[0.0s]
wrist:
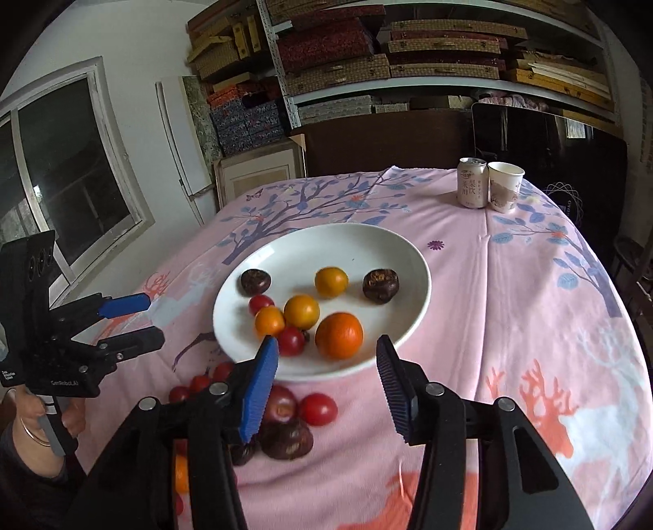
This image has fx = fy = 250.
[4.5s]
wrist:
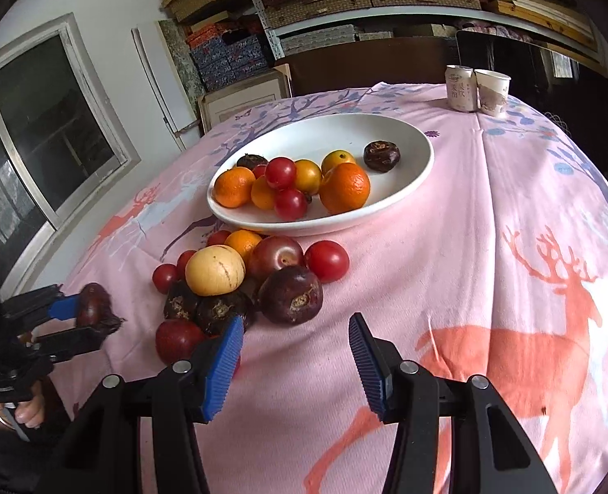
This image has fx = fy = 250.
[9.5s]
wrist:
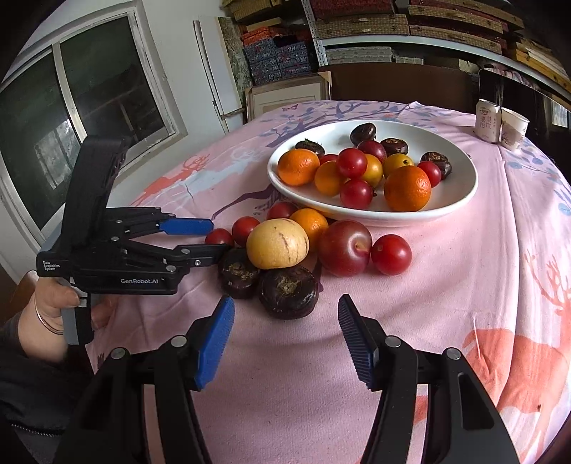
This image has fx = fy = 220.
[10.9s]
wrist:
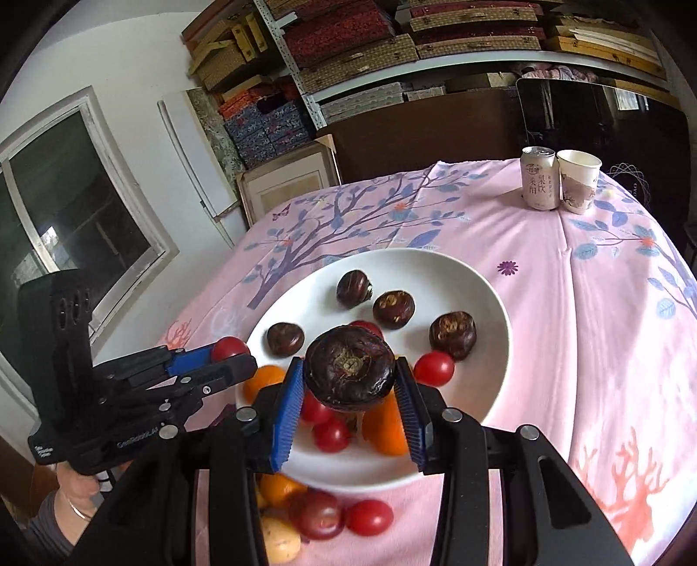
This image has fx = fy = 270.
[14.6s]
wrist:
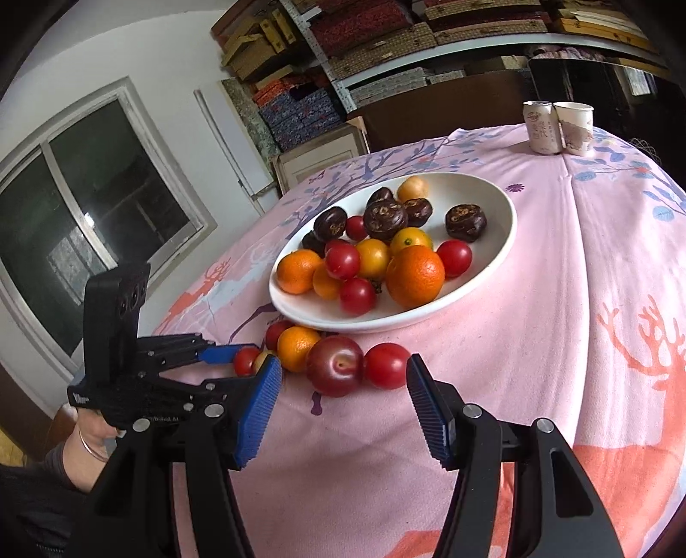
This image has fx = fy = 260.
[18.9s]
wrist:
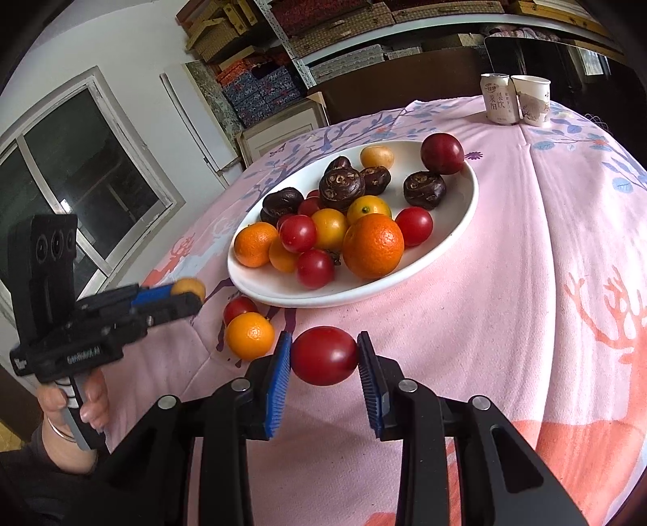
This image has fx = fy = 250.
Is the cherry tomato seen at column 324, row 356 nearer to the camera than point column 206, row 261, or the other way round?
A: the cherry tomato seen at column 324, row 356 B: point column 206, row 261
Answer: A
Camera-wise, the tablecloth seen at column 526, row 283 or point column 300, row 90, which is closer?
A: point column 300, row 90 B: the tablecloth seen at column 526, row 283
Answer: B
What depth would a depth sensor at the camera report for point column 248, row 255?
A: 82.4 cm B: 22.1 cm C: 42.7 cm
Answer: B
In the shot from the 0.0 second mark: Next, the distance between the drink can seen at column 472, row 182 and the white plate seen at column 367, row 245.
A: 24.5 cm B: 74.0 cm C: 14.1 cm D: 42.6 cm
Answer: A
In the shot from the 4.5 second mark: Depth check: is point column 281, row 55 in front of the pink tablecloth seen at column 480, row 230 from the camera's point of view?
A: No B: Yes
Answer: A
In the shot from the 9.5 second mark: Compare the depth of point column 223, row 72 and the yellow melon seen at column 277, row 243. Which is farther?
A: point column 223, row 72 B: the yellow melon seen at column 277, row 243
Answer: A
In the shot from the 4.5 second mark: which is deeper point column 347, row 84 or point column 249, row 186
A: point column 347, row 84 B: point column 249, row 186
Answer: A
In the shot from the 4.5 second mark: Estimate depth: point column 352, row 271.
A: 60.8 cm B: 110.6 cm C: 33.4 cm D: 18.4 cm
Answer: D
